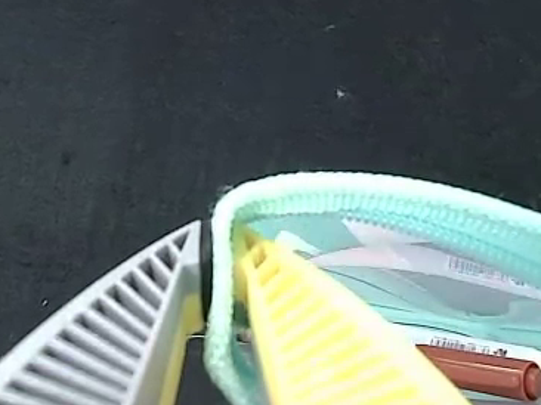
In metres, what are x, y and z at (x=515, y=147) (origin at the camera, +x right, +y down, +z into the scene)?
(0.107, -0.024, 0.297)

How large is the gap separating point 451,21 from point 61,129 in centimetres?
18.3

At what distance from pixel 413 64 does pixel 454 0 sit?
0.038 m

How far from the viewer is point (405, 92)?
0.984ft

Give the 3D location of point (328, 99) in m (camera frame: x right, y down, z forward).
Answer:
(0.026, -0.046, 0.298)

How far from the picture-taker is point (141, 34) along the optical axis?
0.299 metres

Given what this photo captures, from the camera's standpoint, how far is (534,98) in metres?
0.302

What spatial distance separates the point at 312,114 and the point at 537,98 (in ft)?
0.330

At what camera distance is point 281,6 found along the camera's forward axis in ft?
1.001

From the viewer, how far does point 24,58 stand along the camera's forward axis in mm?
294

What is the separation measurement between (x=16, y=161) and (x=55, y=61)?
48mm

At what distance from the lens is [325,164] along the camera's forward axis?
0.956 ft

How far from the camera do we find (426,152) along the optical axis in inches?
11.61

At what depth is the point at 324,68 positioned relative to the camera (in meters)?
0.301

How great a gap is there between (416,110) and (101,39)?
0.477 ft

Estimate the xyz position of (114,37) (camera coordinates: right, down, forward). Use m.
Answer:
(-0.071, -0.075, 0.298)

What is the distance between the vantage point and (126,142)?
0.289 metres

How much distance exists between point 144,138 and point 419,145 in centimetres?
12.0
